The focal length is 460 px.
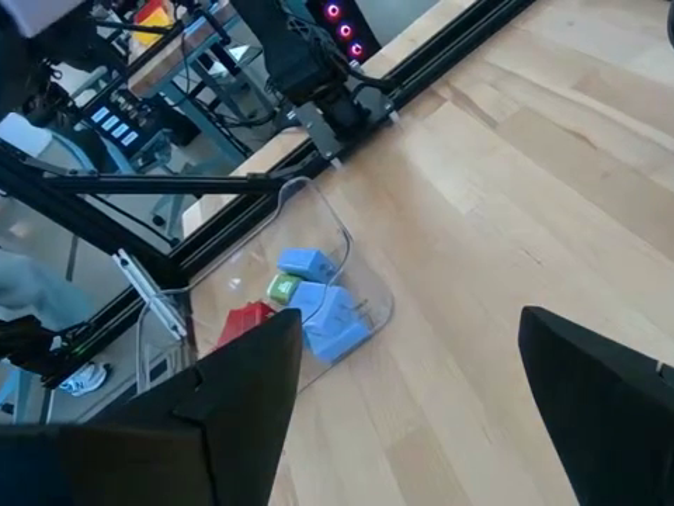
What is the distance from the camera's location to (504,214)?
1.490 ft

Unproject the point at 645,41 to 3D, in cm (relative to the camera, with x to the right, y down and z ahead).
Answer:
(33.9, -23.3, 47.0)

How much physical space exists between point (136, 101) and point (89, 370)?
4.988 ft

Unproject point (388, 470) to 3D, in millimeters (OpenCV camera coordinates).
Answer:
(44, 182, 380)

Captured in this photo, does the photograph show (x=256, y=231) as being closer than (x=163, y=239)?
Yes

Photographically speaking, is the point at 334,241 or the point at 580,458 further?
the point at 334,241

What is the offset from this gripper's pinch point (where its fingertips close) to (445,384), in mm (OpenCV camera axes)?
(76, 97, 284)

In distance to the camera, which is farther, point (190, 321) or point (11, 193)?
point (190, 321)

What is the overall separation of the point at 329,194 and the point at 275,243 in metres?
0.10

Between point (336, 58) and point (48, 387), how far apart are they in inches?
26.92

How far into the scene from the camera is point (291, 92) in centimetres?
59.5

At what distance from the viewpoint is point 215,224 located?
2.429ft

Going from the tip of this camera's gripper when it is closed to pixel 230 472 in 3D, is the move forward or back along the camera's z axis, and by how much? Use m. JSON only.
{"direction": "back", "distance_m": 0.040}

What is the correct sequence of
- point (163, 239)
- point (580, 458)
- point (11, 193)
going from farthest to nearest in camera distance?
point (163, 239)
point (11, 193)
point (580, 458)

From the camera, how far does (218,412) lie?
0.208ft

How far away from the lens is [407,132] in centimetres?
62.3

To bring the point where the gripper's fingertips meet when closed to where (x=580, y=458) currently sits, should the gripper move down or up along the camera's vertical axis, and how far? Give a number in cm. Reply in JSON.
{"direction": "down", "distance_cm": 1.9}

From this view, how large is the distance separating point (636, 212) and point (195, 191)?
1.754 ft

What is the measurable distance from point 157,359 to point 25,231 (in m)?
4.58

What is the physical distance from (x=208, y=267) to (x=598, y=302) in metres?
0.55

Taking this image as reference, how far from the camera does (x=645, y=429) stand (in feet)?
0.20

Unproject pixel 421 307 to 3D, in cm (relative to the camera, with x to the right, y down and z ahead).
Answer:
(8.6, 5.4, 45.2)

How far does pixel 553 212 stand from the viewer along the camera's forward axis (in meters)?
0.42

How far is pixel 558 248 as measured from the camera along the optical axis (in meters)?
0.40

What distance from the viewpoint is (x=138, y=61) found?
1857mm

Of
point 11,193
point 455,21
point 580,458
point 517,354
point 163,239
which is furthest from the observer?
point 163,239

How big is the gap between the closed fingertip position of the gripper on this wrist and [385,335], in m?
0.36
